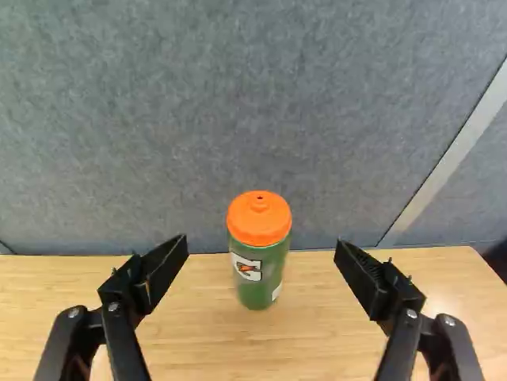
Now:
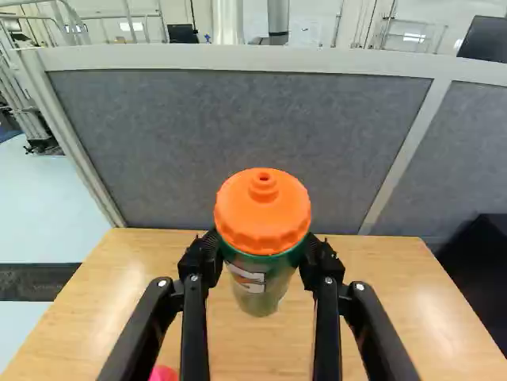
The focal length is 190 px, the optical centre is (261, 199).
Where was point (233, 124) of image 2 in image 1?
[114, 23]
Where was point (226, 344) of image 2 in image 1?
out of view
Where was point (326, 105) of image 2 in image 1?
out of view
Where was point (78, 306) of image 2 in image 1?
out of view
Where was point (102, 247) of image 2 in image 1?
out of view
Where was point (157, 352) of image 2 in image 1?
on the gripper
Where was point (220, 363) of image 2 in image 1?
out of view
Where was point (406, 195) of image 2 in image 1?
[468, 183]
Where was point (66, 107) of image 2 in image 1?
out of view
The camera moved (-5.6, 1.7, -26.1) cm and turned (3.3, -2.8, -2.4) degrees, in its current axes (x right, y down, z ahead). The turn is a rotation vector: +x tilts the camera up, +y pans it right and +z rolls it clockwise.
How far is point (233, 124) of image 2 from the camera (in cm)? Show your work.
Match in image 1: (114, 23)
Lens distortion: too large to triangulate
Depth by eye ≈ 44.6 cm
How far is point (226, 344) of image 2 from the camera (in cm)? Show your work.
Match in image 1: out of view, so can't triangulate
Depth by eye ≈ 40.3 cm
